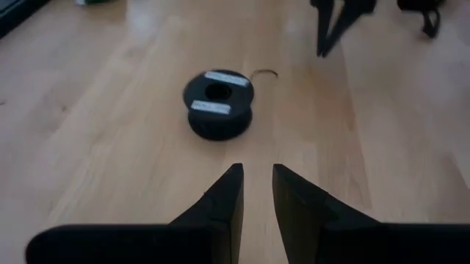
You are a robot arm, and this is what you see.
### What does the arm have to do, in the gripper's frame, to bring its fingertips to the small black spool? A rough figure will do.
Head 28mm left, 15mm up and 137mm forward.

